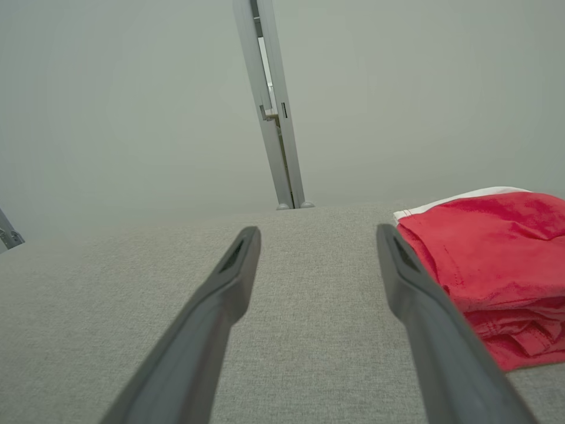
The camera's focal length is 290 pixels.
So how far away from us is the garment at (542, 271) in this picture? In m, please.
0.186 m
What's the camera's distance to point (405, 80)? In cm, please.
60.4 cm
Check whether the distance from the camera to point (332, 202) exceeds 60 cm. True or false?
true
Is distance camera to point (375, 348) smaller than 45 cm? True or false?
true
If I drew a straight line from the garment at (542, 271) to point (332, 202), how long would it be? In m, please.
0.598 m
